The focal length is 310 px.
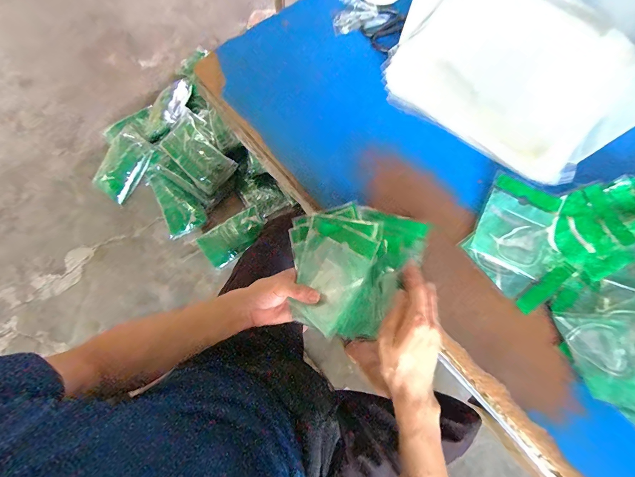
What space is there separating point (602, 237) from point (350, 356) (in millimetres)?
825

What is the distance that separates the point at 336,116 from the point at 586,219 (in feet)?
1.39

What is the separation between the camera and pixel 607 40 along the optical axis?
0.57 metres

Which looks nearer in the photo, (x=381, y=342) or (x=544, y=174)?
(x=381, y=342)

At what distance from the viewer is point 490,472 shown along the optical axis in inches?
39.48

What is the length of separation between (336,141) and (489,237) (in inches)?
11.31

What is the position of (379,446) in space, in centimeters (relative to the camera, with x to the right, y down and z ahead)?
(11.5, 38.6, 57.0)

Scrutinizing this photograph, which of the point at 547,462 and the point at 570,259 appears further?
the point at 570,259

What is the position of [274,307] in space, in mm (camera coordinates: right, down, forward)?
(-62, 99, 443)

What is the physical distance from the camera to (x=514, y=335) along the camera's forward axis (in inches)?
17.05

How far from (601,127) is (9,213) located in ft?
5.79

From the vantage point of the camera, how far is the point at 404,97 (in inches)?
21.29

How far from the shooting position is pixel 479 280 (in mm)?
456

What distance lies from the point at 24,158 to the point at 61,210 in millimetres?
346

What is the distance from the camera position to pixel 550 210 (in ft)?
1.55

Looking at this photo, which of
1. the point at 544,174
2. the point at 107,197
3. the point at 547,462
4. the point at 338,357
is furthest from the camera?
the point at 107,197

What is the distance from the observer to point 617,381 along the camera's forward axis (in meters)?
0.40

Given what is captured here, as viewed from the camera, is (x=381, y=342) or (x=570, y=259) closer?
(x=381, y=342)

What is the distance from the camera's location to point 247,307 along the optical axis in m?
0.43

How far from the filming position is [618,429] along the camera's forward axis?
39.8 centimetres

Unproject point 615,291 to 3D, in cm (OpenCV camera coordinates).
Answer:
(42.2, 7.5, 43.5)

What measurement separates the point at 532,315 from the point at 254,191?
98.5 centimetres

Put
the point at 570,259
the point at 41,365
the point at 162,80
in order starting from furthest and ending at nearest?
the point at 162,80, the point at 570,259, the point at 41,365
